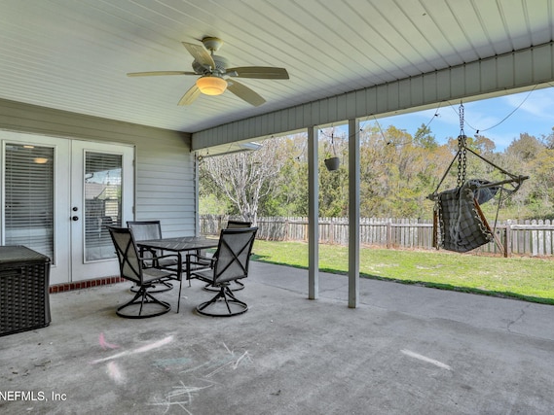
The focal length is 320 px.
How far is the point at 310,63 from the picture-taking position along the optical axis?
3101 millimetres

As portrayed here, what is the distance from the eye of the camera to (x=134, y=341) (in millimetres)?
2801

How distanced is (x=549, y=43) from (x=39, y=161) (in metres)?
5.78

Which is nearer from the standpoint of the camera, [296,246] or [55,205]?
[55,205]

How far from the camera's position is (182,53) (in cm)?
285

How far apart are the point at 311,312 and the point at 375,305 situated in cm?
88

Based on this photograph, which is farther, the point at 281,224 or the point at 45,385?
the point at 281,224

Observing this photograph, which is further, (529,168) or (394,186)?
(394,186)

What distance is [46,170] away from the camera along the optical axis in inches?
174

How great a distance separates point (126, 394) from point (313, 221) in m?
2.90

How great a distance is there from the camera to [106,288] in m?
4.75

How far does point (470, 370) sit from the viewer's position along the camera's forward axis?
2.36m

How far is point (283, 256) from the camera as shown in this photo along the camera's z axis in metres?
7.78

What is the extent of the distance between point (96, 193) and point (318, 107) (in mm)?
3565

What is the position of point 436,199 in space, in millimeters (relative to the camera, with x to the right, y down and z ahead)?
(1624, -79, 3311)

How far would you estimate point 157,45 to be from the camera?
105 inches

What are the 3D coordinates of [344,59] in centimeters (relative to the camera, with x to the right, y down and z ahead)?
(63, -138, 302)

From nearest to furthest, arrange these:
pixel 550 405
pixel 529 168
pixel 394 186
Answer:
1. pixel 550 405
2. pixel 529 168
3. pixel 394 186

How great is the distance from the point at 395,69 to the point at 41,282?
4.04 m

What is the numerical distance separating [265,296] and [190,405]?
2462mm

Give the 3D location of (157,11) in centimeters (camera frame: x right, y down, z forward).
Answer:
(-82, -134, 218)

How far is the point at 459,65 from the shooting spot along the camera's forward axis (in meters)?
3.11

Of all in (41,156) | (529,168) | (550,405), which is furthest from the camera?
(529,168)
